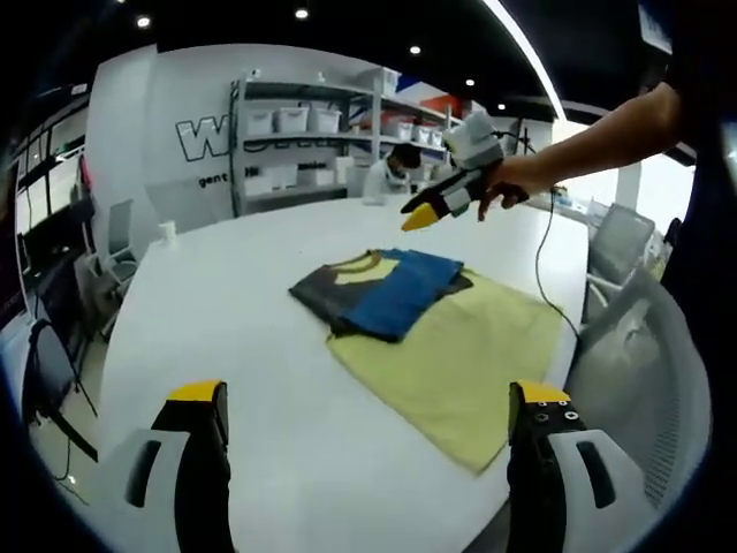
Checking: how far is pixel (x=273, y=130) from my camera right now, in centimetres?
around 187.1 cm

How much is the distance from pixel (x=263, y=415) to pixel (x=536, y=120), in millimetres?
around 6699 mm

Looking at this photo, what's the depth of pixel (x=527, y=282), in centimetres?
around 46.9 cm

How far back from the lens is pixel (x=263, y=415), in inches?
around 7.9 in

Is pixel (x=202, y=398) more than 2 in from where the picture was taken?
yes

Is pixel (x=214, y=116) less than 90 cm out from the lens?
no

